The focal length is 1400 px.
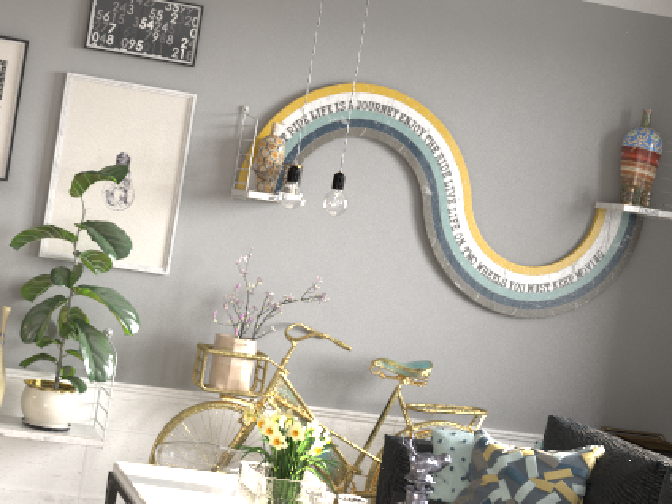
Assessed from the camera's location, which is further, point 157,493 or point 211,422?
point 211,422

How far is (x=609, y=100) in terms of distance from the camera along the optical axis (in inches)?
266

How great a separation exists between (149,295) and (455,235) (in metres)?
1.44

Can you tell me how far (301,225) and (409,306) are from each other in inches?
25.1

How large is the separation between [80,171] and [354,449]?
70.4 inches

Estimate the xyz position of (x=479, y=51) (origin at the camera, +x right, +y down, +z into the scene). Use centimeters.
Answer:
(65, -92, 652)

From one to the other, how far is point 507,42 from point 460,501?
219 cm

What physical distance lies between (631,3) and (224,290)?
7.71ft

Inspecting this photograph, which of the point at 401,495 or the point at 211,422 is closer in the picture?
the point at 401,495

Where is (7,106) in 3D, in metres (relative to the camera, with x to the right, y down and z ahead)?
(-1.40, -0.62, 5.84)

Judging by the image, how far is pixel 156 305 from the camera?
6136 mm

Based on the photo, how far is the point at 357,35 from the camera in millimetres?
6331

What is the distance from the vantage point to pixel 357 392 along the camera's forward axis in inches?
254

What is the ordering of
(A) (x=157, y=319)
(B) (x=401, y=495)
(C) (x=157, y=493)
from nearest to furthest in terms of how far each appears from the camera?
(C) (x=157, y=493) → (B) (x=401, y=495) → (A) (x=157, y=319)

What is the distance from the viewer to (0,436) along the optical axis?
5.96 meters

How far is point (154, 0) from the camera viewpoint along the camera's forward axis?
600cm

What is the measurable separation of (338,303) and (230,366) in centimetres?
66

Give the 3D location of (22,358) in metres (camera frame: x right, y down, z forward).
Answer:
(-1.35, 0.46, 5.97)

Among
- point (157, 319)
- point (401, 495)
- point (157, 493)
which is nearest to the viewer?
point (157, 493)

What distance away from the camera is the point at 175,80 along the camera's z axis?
6081mm

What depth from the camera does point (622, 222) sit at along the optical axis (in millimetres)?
6773

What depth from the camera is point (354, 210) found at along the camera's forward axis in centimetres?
639

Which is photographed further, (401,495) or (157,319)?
(157,319)
